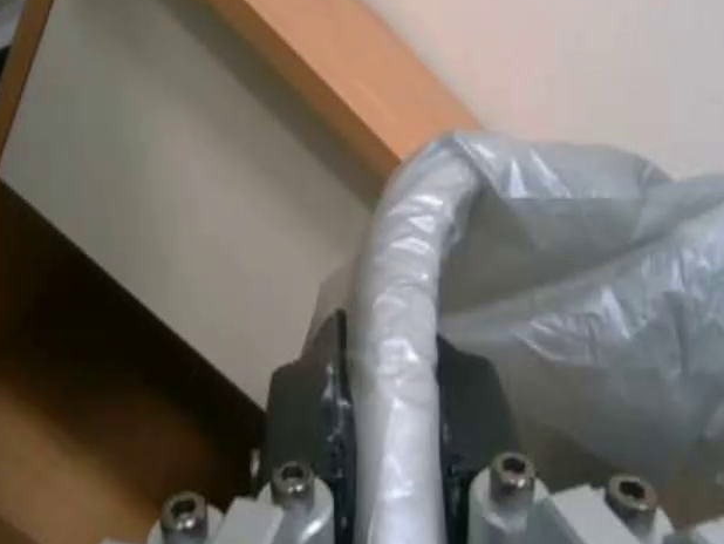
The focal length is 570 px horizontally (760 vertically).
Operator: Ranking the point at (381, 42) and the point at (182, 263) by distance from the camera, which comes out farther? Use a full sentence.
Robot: Of the point at (381, 42) and the point at (182, 263), the one sitting further away is the point at (381, 42).
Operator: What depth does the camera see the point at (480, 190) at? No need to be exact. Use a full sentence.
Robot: Measured from the camera, the point at (480, 190) is 6 inches away.
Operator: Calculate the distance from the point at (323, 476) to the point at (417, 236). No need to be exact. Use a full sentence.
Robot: Measured point to point, the point at (323, 476) and the point at (417, 236) are 2 inches apart.
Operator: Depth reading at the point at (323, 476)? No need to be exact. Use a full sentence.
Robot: The point at (323, 476) is at a depth of 4 inches.
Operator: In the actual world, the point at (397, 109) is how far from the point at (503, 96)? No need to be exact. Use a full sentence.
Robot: The distance separating the point at (397, 109) and the point at (503, 96) is roughly 12 inches.
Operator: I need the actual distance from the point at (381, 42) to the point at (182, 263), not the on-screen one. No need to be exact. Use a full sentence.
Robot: The segment joining the point at (381, 42) and the point at (182, 263) has a length of 10 inches.
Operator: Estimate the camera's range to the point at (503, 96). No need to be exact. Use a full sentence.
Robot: The point at (503, 96) is at a depth of 25 inches.
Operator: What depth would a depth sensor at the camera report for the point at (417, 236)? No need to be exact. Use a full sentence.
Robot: The camera sees the point at (417, 236) at a depth of 6 inches.
